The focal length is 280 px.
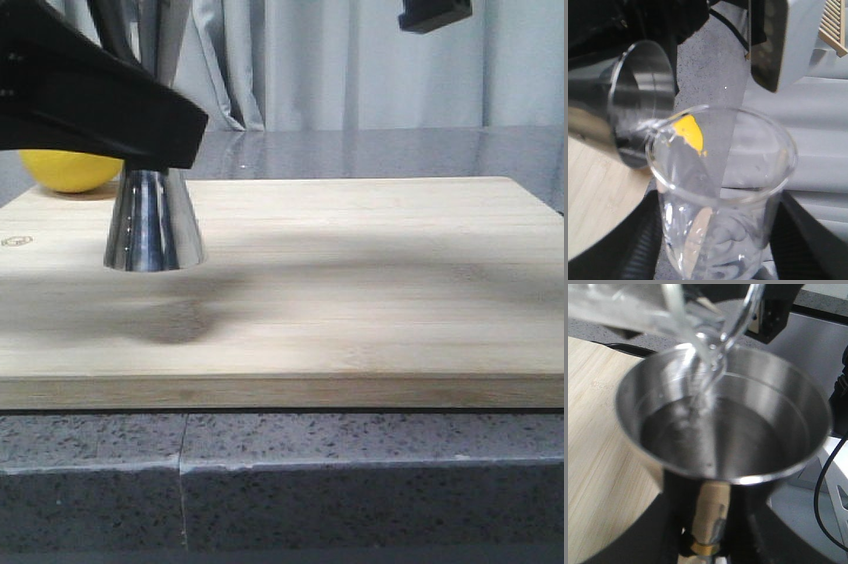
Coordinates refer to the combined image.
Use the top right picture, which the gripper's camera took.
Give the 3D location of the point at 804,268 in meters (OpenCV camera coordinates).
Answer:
(0.027, 0.036, 0.080)

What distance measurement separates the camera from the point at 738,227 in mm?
89

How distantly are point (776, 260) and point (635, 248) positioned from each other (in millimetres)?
55

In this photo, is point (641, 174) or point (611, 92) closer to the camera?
point (611, 92)

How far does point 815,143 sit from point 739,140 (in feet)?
2.16

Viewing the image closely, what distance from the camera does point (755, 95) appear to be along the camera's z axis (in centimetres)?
82.4

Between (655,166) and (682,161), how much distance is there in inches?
0.85

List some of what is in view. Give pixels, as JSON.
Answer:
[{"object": "clear smooth glass beaker", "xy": [722, 192]}]

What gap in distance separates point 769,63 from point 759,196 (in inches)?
2.99

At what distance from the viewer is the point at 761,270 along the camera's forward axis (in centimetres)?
55.7

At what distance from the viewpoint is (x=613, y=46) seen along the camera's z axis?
121 millimetres

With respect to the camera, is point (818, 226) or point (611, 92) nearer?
point (818, 226)

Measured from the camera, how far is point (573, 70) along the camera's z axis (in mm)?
114

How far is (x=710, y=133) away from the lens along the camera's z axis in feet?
0.37

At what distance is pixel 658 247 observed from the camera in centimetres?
10.5

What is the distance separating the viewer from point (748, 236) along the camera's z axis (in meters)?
0.09

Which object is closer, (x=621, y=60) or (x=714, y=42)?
(x=621, y=60)

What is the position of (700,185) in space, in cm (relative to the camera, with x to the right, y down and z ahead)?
(-0.3, 1.9, 12.2)
